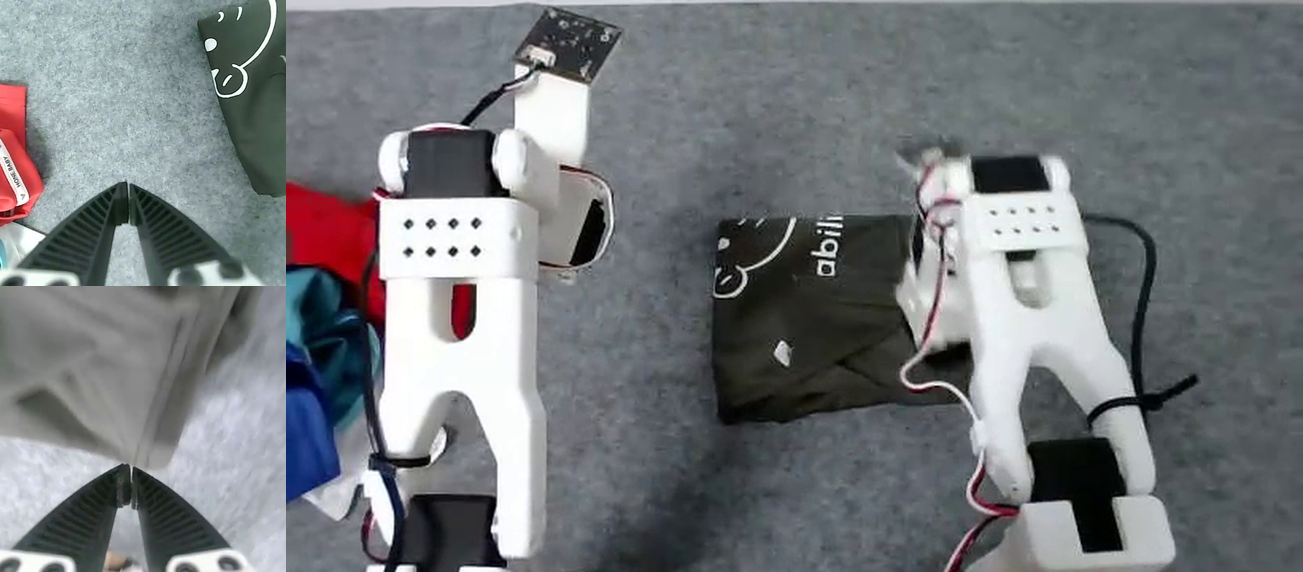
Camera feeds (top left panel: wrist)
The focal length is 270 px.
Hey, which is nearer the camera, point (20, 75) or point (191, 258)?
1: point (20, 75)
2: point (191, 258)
2: point (191, 258)
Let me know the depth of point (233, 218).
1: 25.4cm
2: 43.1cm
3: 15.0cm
1: 25.4cm
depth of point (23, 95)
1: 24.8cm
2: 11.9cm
1: 24.8cm
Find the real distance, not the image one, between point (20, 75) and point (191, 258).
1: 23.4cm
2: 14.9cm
1: 23.4cm
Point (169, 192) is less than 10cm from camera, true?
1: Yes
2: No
2: No
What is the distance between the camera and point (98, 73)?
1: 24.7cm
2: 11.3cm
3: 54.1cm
1: 24.7cm
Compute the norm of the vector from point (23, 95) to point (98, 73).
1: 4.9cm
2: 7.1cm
2: 7.1cm
